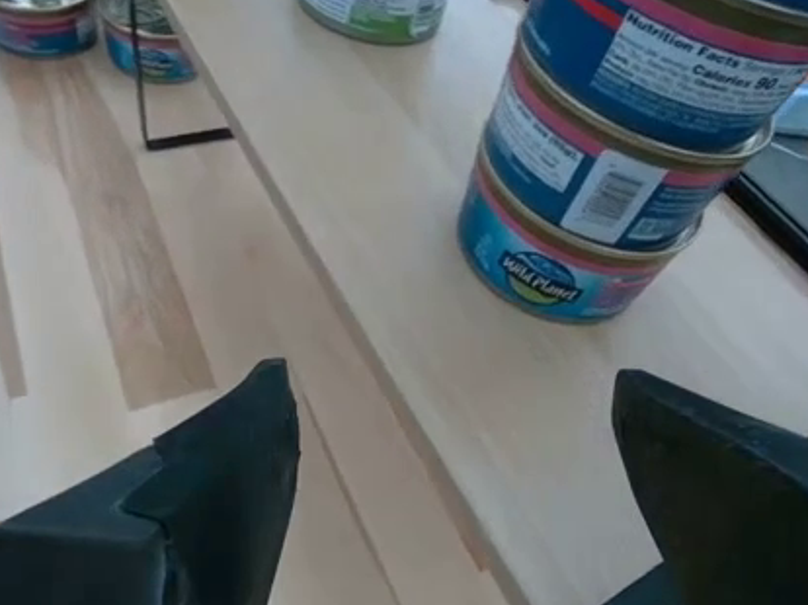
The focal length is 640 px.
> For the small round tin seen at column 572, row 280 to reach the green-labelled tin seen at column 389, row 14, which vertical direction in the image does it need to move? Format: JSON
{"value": "up"}
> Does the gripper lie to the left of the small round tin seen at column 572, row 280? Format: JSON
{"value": true}
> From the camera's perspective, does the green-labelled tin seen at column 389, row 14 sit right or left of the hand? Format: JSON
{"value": "left"}
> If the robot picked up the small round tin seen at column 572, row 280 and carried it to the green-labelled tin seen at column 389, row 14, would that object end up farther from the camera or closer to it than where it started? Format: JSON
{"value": "farther"}
